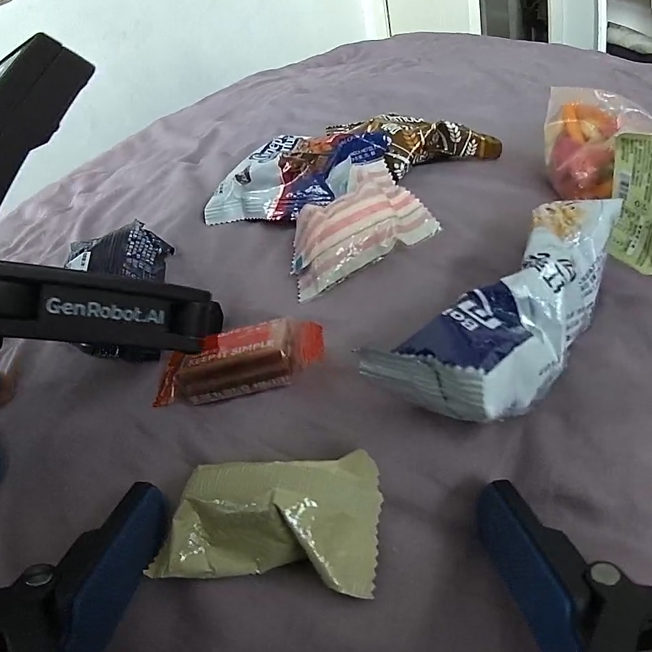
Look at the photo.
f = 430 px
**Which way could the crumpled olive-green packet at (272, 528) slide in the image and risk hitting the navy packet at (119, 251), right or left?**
Left

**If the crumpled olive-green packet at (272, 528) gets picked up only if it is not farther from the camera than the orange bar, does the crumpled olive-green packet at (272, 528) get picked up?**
Yes

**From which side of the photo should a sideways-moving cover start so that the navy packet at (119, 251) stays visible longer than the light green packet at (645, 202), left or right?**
Right

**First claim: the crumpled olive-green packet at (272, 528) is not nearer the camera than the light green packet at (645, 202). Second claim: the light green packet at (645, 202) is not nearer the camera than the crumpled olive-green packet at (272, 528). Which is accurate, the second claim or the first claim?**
The second claim

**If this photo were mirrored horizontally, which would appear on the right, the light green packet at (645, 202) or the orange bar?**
The orange bar

